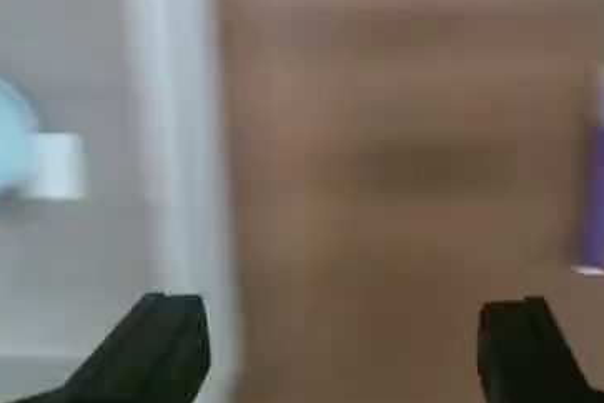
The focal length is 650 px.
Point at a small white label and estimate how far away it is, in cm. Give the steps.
Pixel: (57, 179)
Edges: (35, 166), (84, 166)
Size in the image = 84 − 35 = 49 px
Real size ≈ 3.2 cm
Depth = focal length × real size / size in the image = 650 × 3.2 / 49 = 42.4 cm
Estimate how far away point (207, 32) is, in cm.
37.6
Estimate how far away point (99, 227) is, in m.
0.425
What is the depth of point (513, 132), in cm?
39.3
